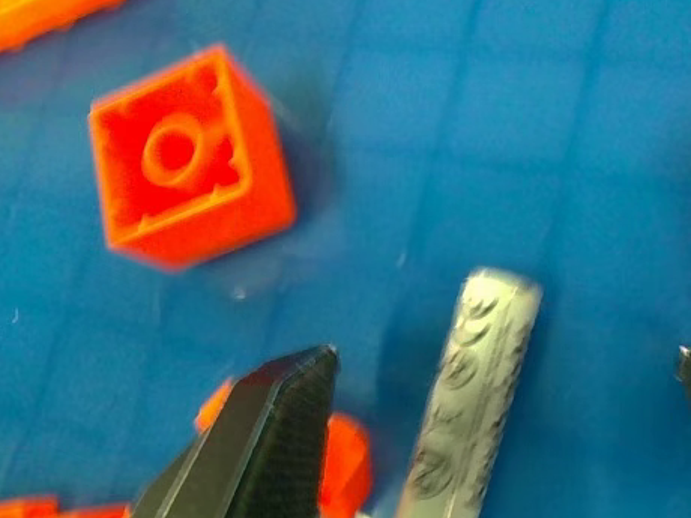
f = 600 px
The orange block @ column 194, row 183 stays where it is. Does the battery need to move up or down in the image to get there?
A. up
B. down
A
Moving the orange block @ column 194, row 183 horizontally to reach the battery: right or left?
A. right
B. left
A
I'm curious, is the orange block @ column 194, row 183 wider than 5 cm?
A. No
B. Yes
A
